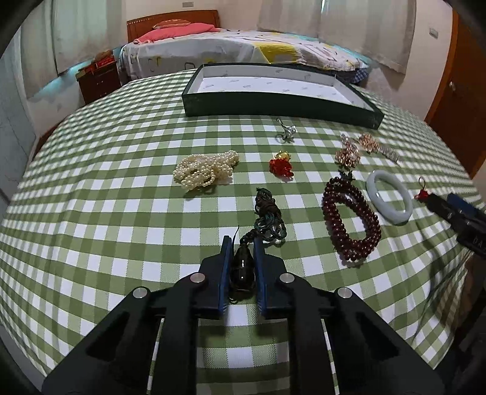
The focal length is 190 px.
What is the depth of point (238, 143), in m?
0.201
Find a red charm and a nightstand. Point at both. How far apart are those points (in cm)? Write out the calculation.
Red charm: pixel (281, 166), depth ≈ 16.7 cm
Nightstand: pixel (105, 84), depth ≈ 127.4 cm
Offset across the image ≈ 184.7 cm
Depth offset = 127.4 - 16.7 = 110.7 cm
Distance = √(offset across the image² + depth offset²) = √(184.7² + 110.7²) = 215.3 cm
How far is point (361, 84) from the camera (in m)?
1.281
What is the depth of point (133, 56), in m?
1.118
